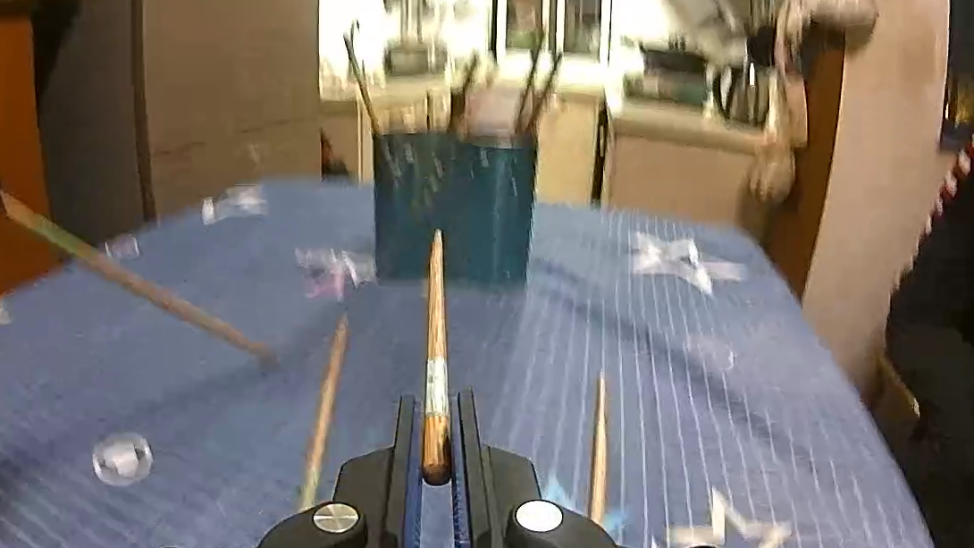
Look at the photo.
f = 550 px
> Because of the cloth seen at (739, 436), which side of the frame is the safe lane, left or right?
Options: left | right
left
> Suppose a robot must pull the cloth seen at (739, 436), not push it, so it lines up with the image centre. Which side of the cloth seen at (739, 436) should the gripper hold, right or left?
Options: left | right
left
